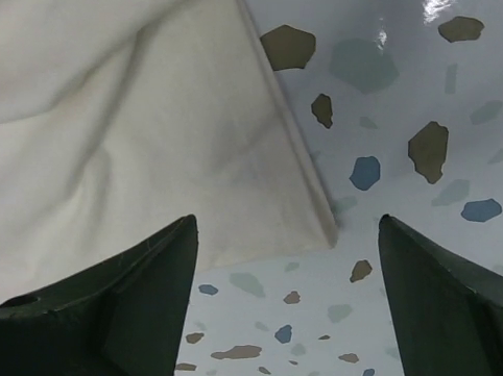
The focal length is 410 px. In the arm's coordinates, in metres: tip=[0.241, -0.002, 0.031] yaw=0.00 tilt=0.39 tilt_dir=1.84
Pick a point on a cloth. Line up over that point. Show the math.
Cloth: at (117, 105)
Where the gripper would land: (294, 190)
Offset right in the picture ≈ -0.069 m
Offset up in the picture ≈ 0.035 m
Picture right, in the arm's axes = (cos(yaw), sin(yaw)) = (cos(0.00), sin(0.00)) = (1.000, 0.000)
Picture up, in the arm's axes = (-sin(yaw), cos(yaw)) = (0.000, 1.000)
Move = offset right × picture right + offset up × picture up = -0.069 × (1.000, 0.000) + 0.035 × (0.000, 1.000) = (-0.069, 0.035) m
Goal = tip + move = (0.241, -0.002) + (-0.069, 0.035) = (0.172, 0.033) m
Length of the move = √((-0.069)² + 0.035²) = 0.077 m
Already lined up (within 0.02 m)? 0.077 ≥ 0.02, so no
